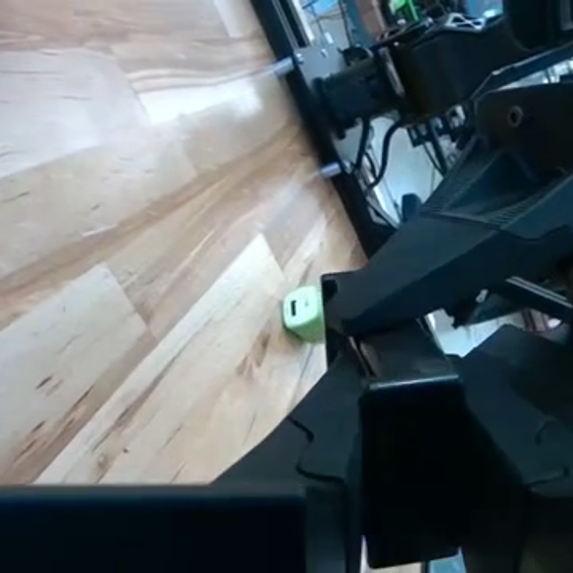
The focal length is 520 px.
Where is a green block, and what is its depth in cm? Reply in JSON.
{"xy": [303, 303], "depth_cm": 34.8}
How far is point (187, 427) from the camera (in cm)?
23.6
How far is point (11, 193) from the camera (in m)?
0.188
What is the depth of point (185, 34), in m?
0.348
